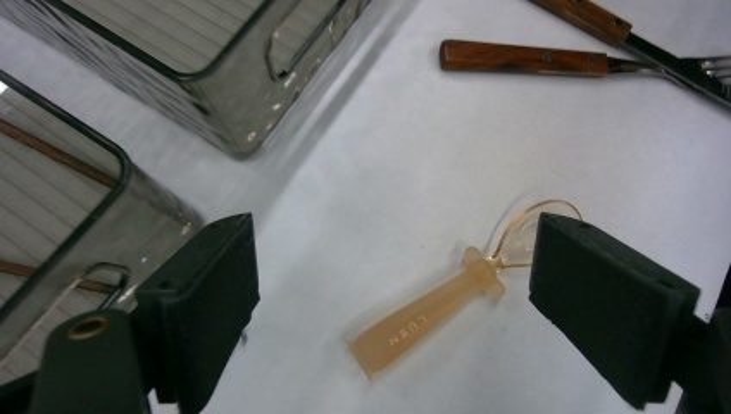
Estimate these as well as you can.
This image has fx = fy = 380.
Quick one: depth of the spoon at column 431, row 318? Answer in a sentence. Its depth is about 7.1 inches.
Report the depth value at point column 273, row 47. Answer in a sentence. The depth is 6.1 inches.
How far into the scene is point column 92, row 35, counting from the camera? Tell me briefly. Estimated at 5.4 inches.
